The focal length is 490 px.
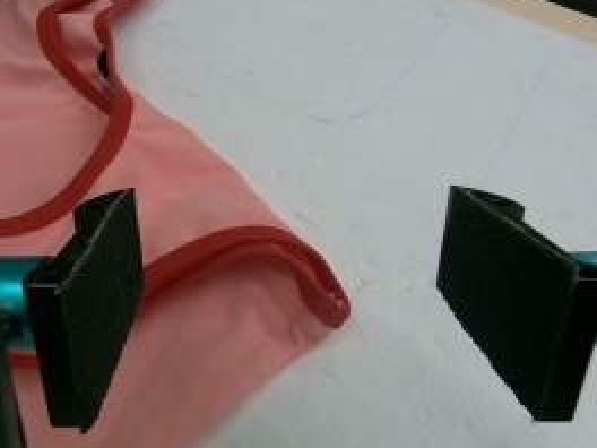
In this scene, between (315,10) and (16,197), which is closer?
(16,197)

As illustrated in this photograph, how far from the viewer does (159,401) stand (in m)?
0.165

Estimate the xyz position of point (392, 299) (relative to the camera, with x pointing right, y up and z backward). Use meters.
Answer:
(0.039, -0.032, -0.211)

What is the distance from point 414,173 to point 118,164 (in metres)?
0.150

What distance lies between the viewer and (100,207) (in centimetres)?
9.2

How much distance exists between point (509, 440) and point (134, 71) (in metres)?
0.260

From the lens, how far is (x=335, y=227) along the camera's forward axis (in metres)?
0.231

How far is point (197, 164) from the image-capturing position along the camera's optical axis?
0.241m

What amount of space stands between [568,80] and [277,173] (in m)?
0.210

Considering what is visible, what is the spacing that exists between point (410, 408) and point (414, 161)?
5.13 inches

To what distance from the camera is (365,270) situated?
0.218 m

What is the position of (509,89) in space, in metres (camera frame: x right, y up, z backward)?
(0.129, 0.083, -0.318)

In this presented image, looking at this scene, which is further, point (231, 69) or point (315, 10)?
point (315, 10)

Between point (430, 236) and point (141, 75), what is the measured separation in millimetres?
185

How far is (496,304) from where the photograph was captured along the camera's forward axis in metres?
0.094

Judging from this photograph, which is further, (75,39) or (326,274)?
(75,39)

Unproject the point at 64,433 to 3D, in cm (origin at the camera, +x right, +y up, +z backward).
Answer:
(-7.8, -7.0, -15.6)

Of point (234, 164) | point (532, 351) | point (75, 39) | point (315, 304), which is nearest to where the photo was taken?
point (532, 351)

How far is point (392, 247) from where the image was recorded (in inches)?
8.97

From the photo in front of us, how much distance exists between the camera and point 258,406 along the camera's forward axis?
0.175 m

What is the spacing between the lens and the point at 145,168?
23.5cm

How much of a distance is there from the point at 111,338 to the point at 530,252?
0.240ft

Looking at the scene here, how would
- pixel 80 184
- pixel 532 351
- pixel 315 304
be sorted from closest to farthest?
pixel 532 351 < pixel 315 304 < pixel 80 184
